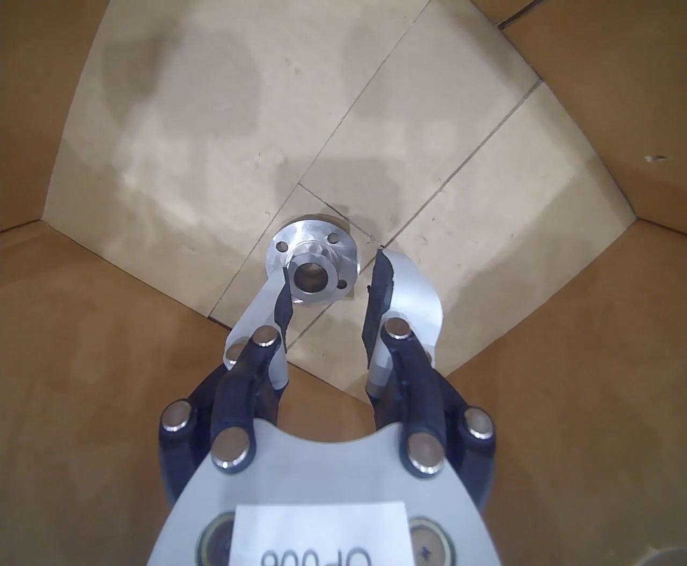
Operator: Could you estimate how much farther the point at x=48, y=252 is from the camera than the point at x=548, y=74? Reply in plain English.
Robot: Depth-wise, the point at x=48, y=252 exceeds the point at x=548, y=74 by 0.031 meters.
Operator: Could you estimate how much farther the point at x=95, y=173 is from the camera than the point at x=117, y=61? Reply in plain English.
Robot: Depth-wise, the point at x=95, y=173 exceeds the point at x=117, y=61 by 0.024 meters.
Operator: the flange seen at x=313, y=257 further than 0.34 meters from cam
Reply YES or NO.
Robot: NO
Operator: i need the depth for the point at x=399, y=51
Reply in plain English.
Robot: Relative to the camera, the point at x=399, y=51 sits at a depth of 0.113 meters.
